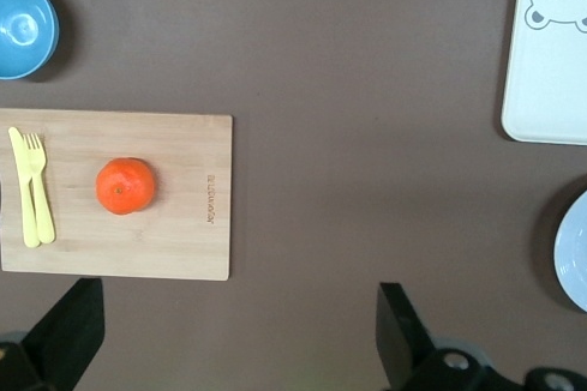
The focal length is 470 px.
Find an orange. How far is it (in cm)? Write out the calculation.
Pixel: (127, 185)
Edge pixels: (95, 185), (156, 185)
Size in pixels = 156 - 95 = 61 px
Actual size ≈ 7.7 cm
Distance from the camera = focal length × actual size / size in pixels = 470 × 7.7 / 61 = 59.3 cm
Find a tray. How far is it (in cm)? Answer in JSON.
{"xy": [579, 78], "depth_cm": 63.3}
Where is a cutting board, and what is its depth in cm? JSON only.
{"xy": [181, 200], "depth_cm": 65.3}
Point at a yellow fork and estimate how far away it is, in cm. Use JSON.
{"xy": [41, 202], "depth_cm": 64.7}
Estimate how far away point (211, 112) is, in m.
0.65
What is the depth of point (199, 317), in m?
0.69
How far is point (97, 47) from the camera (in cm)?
63.6
